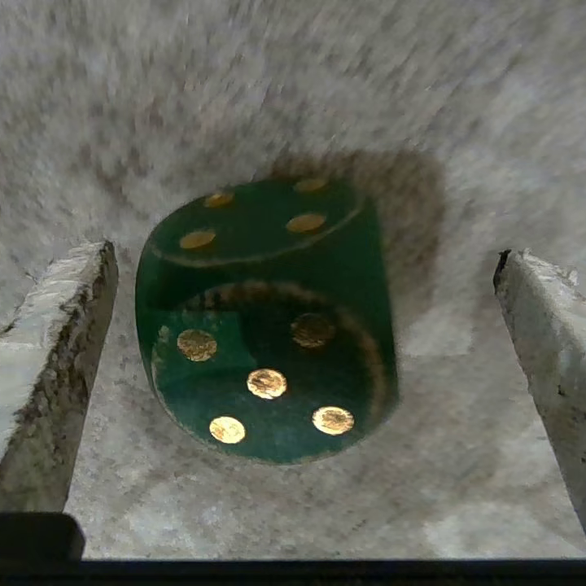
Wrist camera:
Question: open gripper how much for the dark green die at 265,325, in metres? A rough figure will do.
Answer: 0.05 metres

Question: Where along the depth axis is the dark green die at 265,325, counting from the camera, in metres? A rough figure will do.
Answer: 0.10 metres

